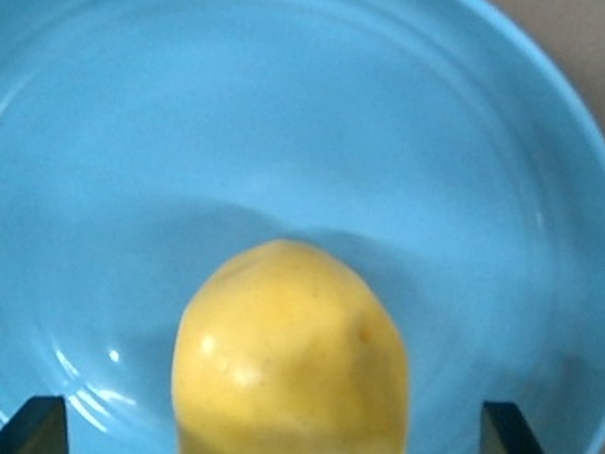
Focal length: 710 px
- Relative to the camera, is the plate located at column 233, row 124 nearer than the potato located at column 287, row 433? Answer yes or no.
- No.
- camera to point column 129, row 144 distance pls
- About 17.4 cm.
- the depth at point column 422, row 266?
- About 17.8 cm.
- From the camera, how far is point column 160, row 344?
- About 19.5 cm.
